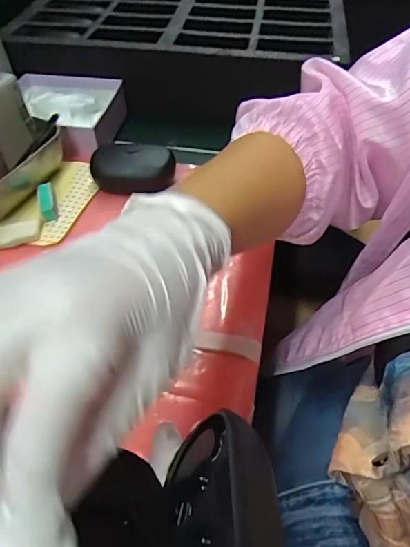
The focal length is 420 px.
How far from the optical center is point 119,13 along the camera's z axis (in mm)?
549

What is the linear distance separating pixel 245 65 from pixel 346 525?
45.5 centimetres

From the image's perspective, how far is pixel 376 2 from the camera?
27.39 inches

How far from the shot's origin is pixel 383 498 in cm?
20.7

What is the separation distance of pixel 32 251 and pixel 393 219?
306 mm

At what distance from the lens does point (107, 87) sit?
0.519m

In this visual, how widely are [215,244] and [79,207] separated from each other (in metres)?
0.258

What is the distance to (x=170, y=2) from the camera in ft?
1.892

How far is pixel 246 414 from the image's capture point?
11.93 inches

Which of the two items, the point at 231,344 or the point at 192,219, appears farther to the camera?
the point at 231,344

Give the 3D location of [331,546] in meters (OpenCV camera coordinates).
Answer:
(0.083, 0.179, 0.276)

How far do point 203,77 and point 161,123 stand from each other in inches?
3.38

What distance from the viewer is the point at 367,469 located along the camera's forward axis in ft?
0.703

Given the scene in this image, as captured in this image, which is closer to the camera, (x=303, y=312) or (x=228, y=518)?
(x=228, y=518)

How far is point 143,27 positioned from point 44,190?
264 millimetres

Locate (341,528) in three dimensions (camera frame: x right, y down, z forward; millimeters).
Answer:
(89, 167, 276)

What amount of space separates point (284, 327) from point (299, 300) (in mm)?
47

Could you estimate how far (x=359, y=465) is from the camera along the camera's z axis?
0.718ft

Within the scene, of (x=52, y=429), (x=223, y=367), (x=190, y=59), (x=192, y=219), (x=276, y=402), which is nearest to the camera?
(x=52, y=429)

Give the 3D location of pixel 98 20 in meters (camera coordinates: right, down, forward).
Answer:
(-0.137, -0.324, 0.539)

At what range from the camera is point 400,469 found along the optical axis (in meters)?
0.198

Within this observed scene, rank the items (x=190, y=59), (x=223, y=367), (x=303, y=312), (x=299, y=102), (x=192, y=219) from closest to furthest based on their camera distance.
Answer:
(x=192, y=219) < (x=299, y=102) < (x=223, y=367) < (x=190, y=59) < (x=303, y=312)
